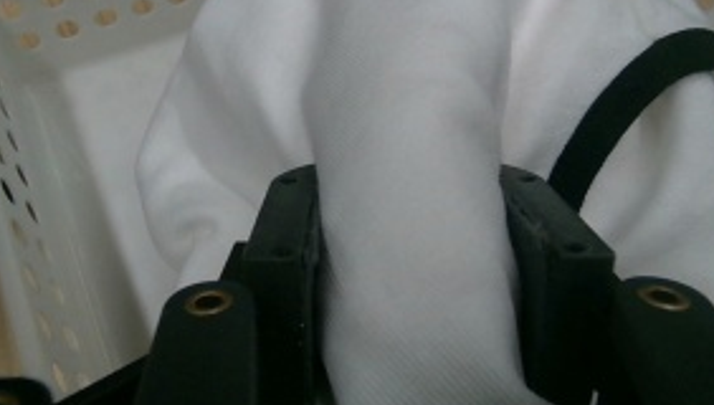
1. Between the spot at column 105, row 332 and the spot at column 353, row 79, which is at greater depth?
The spot at column 105, row 332
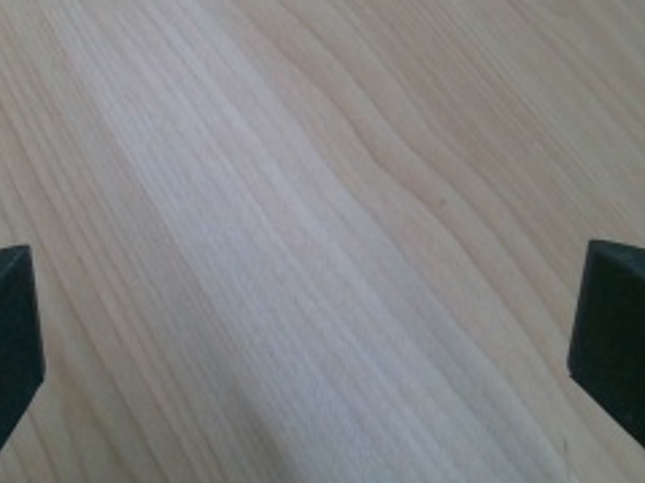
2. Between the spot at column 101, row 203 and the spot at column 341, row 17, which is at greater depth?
The spot at column 341, row 17
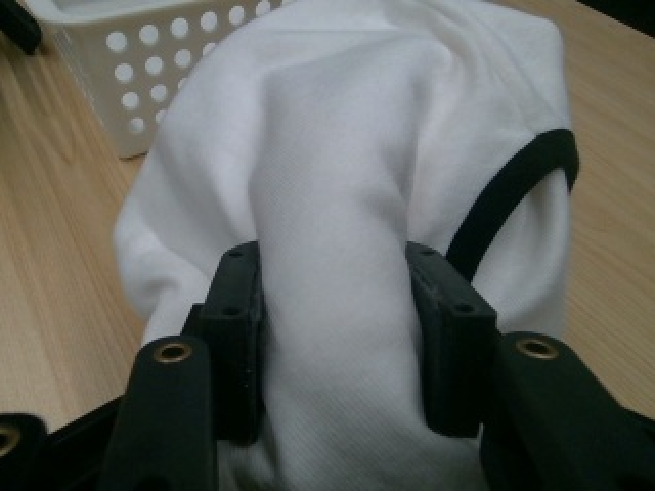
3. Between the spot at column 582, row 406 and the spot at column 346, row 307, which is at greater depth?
The spot at column 346, row 307
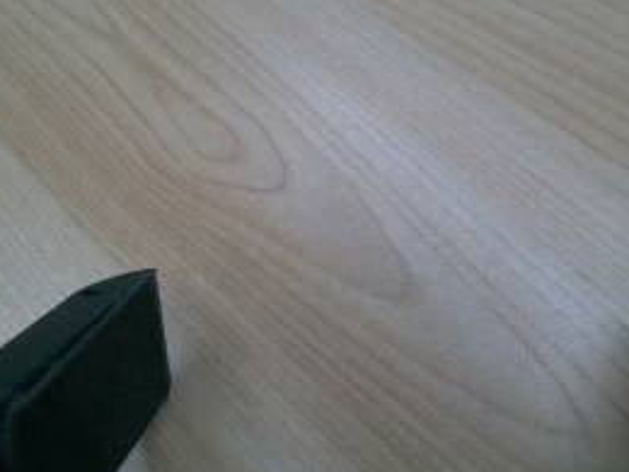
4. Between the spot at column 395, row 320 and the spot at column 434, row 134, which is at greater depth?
The spot at column 434, row 134
